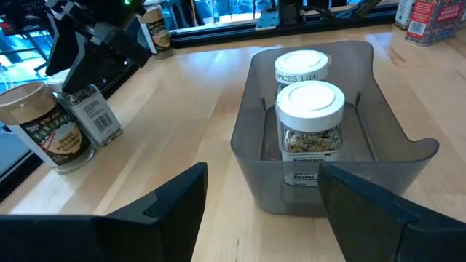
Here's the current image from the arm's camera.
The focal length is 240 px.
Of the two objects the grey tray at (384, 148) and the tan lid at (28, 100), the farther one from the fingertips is the tan lid.
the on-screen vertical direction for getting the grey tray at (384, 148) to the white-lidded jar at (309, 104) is up
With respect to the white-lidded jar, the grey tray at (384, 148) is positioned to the right in the frame.
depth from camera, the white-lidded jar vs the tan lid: closer
